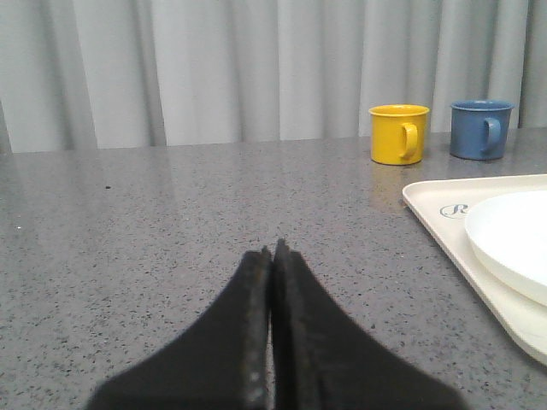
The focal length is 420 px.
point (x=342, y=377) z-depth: 0.062 metres
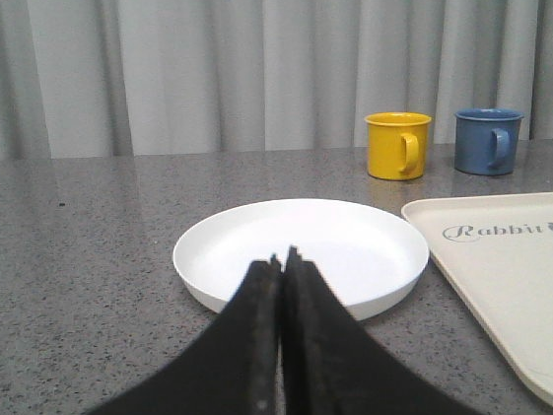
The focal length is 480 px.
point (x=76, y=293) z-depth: 0.347 metres
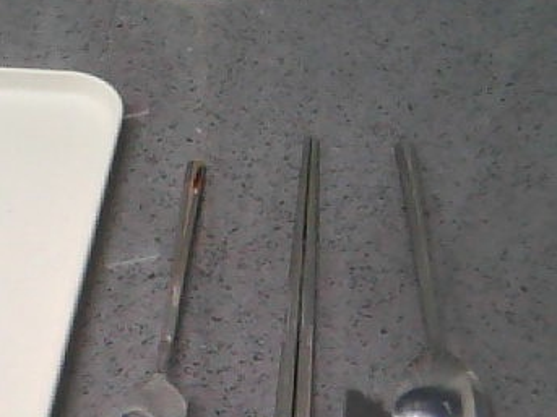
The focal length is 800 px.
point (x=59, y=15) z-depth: 0.487 metres
